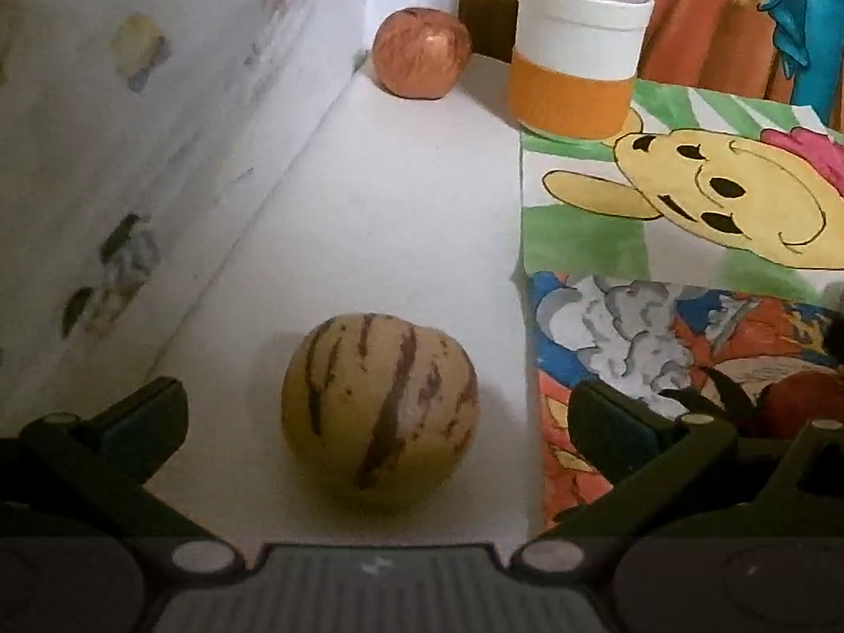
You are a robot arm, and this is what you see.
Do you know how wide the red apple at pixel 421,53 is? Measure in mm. 62
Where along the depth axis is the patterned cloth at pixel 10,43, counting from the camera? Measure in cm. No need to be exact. 8
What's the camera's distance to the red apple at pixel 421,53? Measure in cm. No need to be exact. 36
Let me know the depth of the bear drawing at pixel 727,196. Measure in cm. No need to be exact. 31
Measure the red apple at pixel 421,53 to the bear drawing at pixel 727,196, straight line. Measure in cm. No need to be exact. 21
